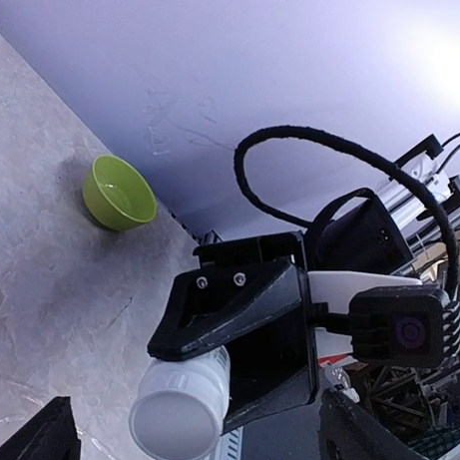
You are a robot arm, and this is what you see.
### How long is a straight line from the fingertips to the lime-green bowl at (134, 200), in mm? Tell me briefly.
The Euclidean distance from the gripper fingertips to the lime-green bowl at (134, 200) is 435 mm.

### how much distance between gripper fingers and the white bottle at (180, 408)
[mm] Tell me briefly.
Distance from the claw tips to the white bottle at (180, 408) is estimated at 6 mm.

